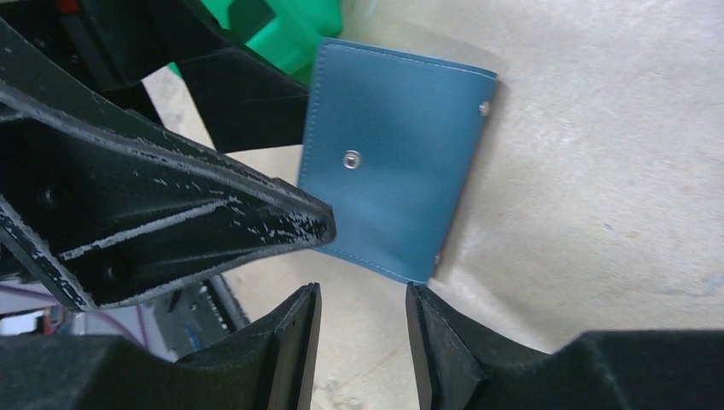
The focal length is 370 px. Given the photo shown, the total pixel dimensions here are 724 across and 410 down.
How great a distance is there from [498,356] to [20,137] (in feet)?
0.426

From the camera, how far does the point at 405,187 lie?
176 mm

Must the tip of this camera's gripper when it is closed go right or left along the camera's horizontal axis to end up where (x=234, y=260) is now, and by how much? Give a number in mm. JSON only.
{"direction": "left", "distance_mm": 44}

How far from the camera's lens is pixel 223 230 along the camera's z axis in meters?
0.124

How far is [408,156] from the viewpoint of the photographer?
17.2 cm

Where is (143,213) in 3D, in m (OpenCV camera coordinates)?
(-0.072, 0.001, 0.117)

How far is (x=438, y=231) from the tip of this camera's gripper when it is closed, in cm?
4.6

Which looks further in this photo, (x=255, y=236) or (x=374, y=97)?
(x=374, y=97)

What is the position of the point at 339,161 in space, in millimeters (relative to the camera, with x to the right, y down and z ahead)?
(-15, -24, 184)

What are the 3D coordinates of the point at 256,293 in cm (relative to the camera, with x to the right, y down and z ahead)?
(-9.5, 7.0, 31.3)

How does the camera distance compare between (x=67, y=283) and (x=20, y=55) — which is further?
(x=67, y=283)

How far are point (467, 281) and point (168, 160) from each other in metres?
0.136

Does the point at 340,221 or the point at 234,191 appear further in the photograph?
the point at 340,221

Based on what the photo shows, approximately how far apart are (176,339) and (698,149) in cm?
47.1

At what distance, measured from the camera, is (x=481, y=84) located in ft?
0.511

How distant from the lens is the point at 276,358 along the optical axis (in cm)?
8.2

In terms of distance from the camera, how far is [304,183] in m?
0.194

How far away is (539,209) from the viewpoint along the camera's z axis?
15.5 cm

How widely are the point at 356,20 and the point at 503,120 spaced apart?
0.119m

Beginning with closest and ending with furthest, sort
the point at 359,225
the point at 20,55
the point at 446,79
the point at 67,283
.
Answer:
the point at 20,55 → the point at 67,283 → the point at 446,79 → the point at 359,225

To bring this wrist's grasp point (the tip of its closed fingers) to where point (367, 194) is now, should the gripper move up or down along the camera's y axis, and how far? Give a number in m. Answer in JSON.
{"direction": "up", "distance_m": 0.034}

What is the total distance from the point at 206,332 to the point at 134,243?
0.279 m

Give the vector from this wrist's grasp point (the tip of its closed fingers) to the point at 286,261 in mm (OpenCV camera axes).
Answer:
(-61, 13, 133)

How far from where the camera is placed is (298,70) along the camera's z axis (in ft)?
0.785

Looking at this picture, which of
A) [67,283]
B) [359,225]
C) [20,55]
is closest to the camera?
[20,55]

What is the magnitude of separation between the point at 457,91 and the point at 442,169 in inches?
1.34

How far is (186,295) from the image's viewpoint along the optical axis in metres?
0.396
